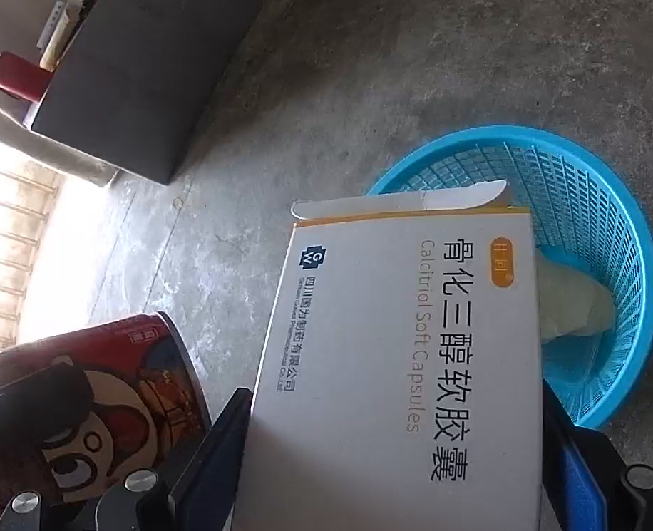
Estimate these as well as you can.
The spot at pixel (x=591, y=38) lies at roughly 466 millimeters from the camera.
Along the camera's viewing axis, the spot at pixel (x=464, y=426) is 85 millimeters out.
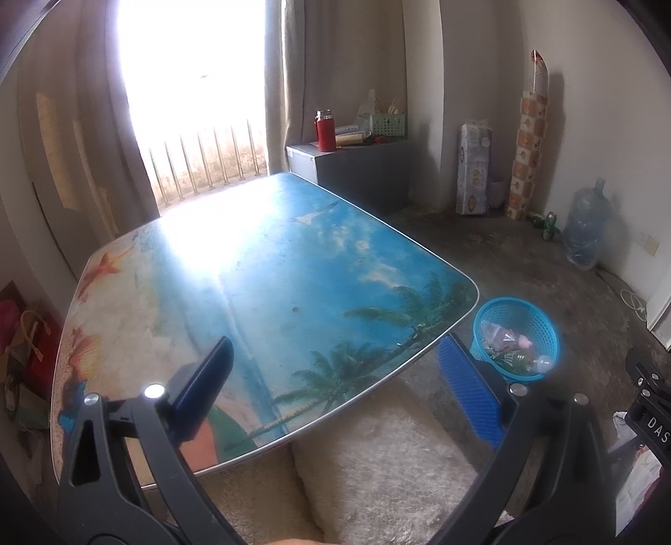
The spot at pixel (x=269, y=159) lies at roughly 1290 millimeters from the camera.
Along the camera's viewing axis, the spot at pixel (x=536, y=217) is 1223 millimeters out.
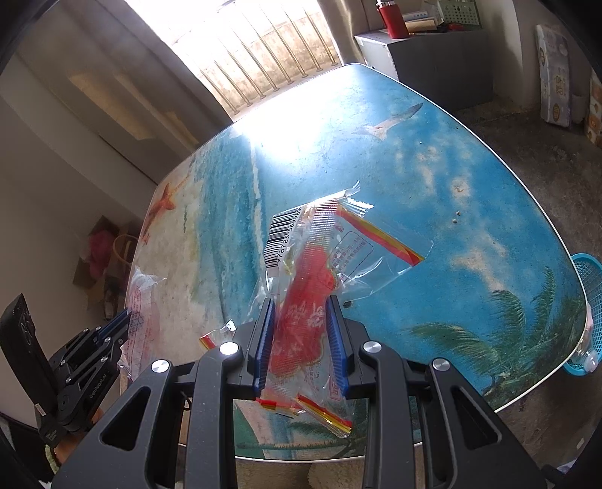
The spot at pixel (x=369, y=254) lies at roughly 119 millimeters from the camera.
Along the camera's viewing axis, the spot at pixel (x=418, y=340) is 131 millimeters out.
